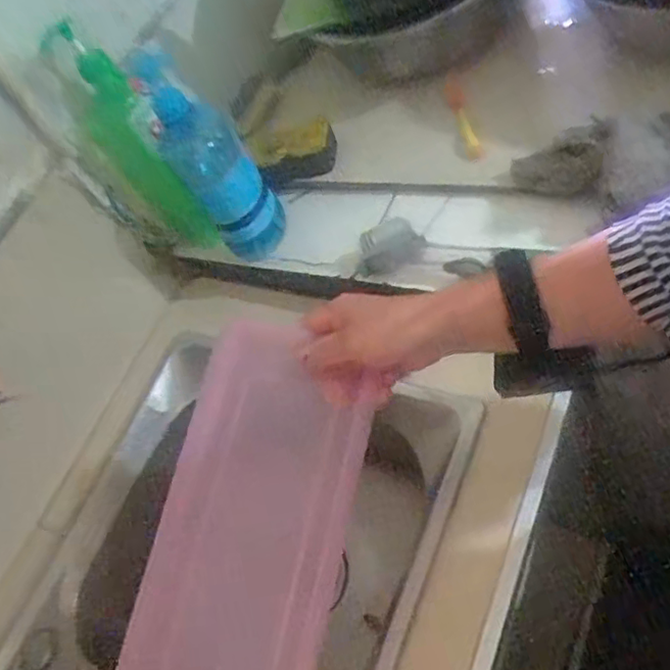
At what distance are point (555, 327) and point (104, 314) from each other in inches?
20.73

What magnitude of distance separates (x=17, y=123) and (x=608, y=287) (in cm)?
58.5

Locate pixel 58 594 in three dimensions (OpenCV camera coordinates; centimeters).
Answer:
(-29.2, 27.5, 67.9)

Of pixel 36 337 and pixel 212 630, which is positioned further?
pixel 36 337

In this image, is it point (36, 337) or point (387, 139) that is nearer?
point (36, 337)

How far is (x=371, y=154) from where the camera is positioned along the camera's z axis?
0.833 meters

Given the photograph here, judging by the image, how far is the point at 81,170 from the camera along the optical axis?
736mm

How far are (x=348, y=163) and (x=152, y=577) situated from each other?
54.2 cm

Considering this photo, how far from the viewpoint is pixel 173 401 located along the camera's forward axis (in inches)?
31.64

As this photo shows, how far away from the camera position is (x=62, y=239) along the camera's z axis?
2.352ft

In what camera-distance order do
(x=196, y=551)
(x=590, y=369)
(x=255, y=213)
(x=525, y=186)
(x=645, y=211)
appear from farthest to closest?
1. (x=255, y=213)
2. (x=525, y=186)
3. (x=196, y=551)
4. (x=590, y=369)
5. (x=645, y=211)

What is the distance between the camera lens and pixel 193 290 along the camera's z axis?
84.4cm

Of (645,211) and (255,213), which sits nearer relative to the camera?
(645,211)

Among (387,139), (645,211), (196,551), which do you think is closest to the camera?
(645,211)

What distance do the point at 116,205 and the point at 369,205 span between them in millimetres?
309

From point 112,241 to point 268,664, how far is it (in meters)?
0.510

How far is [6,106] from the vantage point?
636 millimetres

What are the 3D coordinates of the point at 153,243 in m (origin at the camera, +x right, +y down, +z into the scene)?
(-0.233, -0.117, 0.823)

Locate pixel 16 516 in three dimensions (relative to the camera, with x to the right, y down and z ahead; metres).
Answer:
(-0.358, 0.204, 0.721)

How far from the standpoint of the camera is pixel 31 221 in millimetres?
672

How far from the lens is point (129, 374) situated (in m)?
0.792

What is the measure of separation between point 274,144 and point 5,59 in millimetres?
301

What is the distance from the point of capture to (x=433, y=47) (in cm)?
79.5
